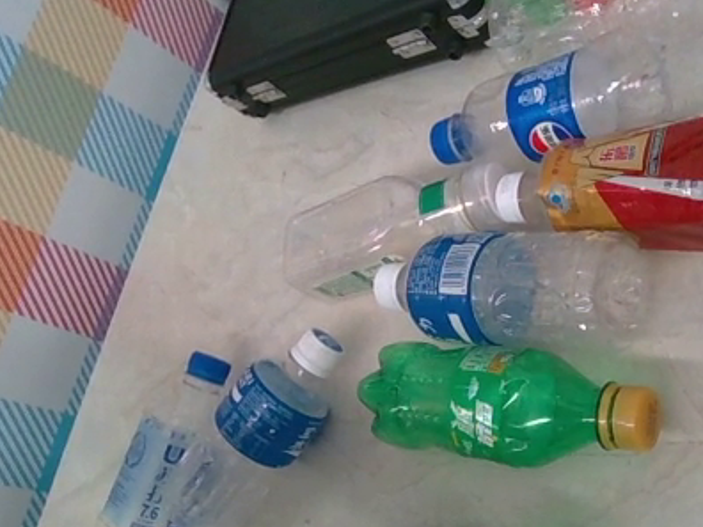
**Question:** Picture a shutter sliding up over the image from the bottom. Which gets covered first: the red label at pixel (645, 183) or the orange-capped green bottle at pixel (503, 405)?
**Answer:** The orange-capped green bottle

**Question:** Suppose the red label at pixel (645, 183) was accidentally set down in the orange-capped green bottle at pixel (503, 405)'s spot. To return it, should it go right or left in this view?
**Answer:** Right

**Question:** Compared with the orange-capped green bottle at pixel (503, 405), which side edge of the frame is the red label at pixel (645, 183) closer to, left or right?
**Answer:** Right

**Question:** With y measured upward from the image's bottom edge, which of the orange-capped green bottle at pixel (503, 405) or the red label at pixel (645, 183) comes first when sorting by y descending?
**Answer:** The red label

